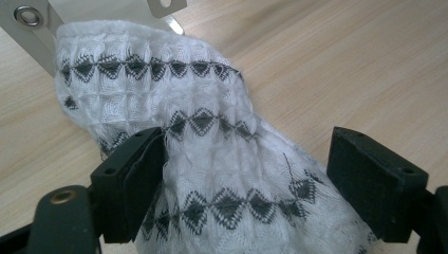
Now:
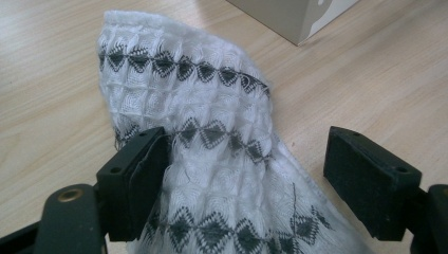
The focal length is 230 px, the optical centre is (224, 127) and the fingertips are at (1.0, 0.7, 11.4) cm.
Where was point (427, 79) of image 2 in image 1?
[401, 76]
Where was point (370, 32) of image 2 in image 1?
[347, 31]
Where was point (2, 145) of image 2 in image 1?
out of view
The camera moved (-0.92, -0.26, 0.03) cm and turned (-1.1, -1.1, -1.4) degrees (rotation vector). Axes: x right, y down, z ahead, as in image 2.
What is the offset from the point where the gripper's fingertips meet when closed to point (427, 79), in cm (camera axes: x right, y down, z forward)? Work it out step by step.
Same point in image 1: (401, 76)
Lens distortion: small
Corrected for the turn = (401, 76) rotated by (1.1, 1.1, 1.4) degrees = (410, 75)
Shift in x = 410 - 427 = -17 px
Pixels from centre = 410 - 224 = 186 px
Depth = (focal length * move right - pixels from centre * move ahead) / shift = (230 * (-0.92) - 186 * 0.03) / (-17) = (-211.6 - 5.58) / (-17) = -217.18 / (-17) = 12.8 cm
Right of the camera = (x - centre x) * depth / focal length = (427 - 224) * 12.8 / 230 = 11.3 cm
Down from the camera = (y - centre y) * depth / focal length = (79 - 127) * 12.8 / 230 = -2.7 cm
Offset = (right, down, depth) - fingertips = (11.3, -2.7, 12.8) - (1.0, 0.7, 11.4) = (10.3, -3.4, 1.4) cm
Between the fingers? no
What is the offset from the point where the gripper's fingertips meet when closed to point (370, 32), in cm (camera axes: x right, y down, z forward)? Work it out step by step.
Same point in image 1: (347, 31)
Lens distortion: small
Corrected for the turn = (347, 31) rotated by (1.1, 1.1, 1.4) degrees = (356, 28)
Shift in x = 356 - 370 = -14 px
Pixels from centre = 356 - 224 = 132 px
Depth = (focal length * move right - pixels from centre * move ahead) / shift = (230 * (-0.92) - 132 * 0.03) / (-14) = (-211.6 - 3.96) / (-14) = -215.56 / (-14) = 15.4 cm
Right of the camera = (x - centre x) * depth / focal length = (370 - 224) * 15.4 / 230 = 9.8 cm
Down from the camera = (y - centre y) * depth / focal length = (32 - 127) * 15.4 / 230 = -6.4 cm
Offset = (right, down, depth) - fingertips = (9.8, -6.4, 15.4) - (1.0, 0.7, 11.4) = (8.8, -7.1, 4.0) cm
Between the fingers? no
